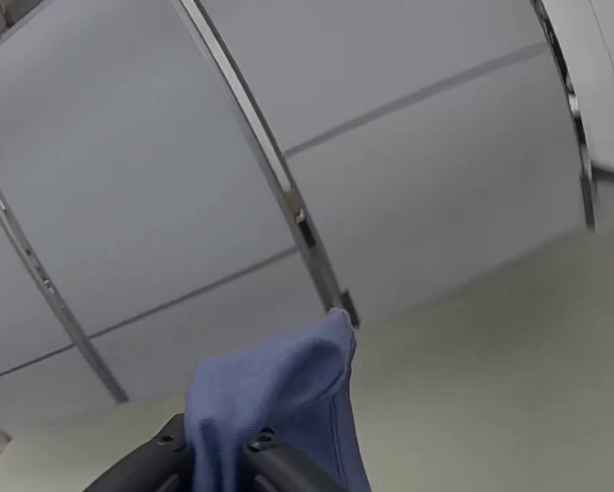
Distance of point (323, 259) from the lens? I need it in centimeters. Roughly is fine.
132 cm

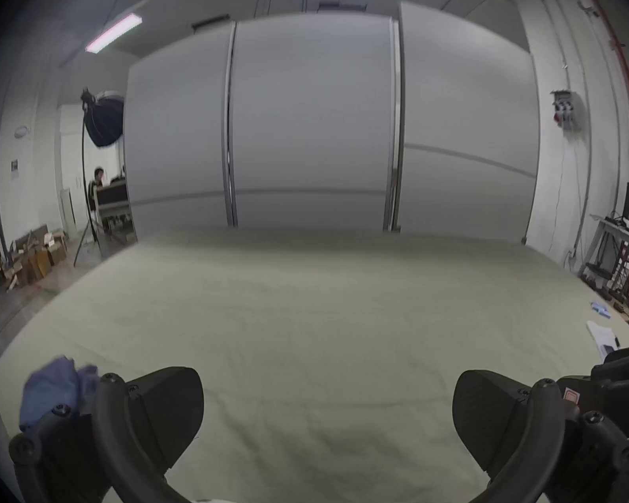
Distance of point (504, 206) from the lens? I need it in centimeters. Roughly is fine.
121 cm

